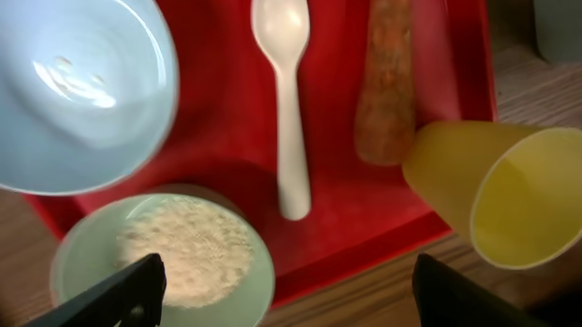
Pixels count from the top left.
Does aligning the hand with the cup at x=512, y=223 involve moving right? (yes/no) yes
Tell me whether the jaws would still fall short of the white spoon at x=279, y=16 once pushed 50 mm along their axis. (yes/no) yes
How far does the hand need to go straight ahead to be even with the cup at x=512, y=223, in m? 0.067
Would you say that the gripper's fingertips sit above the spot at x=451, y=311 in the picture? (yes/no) yes
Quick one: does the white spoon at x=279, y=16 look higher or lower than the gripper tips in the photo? higher
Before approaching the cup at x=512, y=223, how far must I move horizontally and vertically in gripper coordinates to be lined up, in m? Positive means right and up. [0.129, -0.034]
